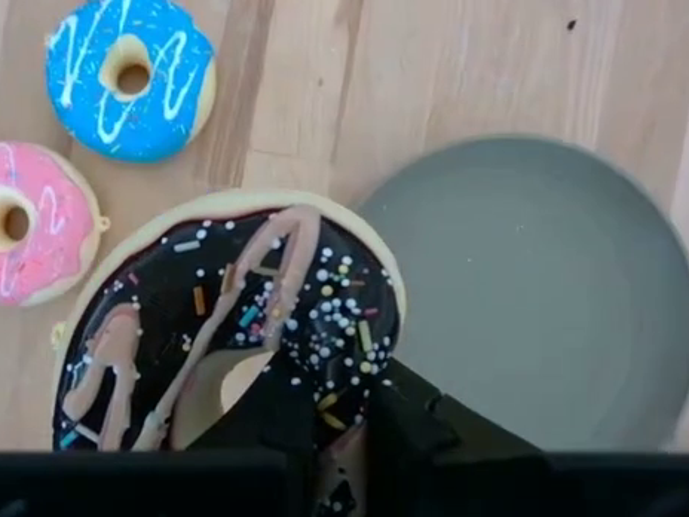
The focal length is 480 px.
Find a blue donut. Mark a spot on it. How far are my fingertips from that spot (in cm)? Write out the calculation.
Where the fingertips would meet: at (326, 351), depth ~ 10.9 cm
Blue donut: at (118, 34), depth ~ 22.8 cm
Forward = object depth - fingertip depth = 22.8 - 10.9 = 11.9 cm
Right of the fingertips ~ -8.8 cm
Down from the fingertips ~ -13.1 cm
Total distance = sqrt(forward**2 + right**2 + down**2) = sqrt(11.9**2 + (-8.8)**2 + (-13.1)**2) = 19.8 cm
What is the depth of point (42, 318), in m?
0.26
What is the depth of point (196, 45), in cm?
23.0
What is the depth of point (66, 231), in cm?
23.0
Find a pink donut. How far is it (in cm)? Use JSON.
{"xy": [15, 266], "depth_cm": 23.0}
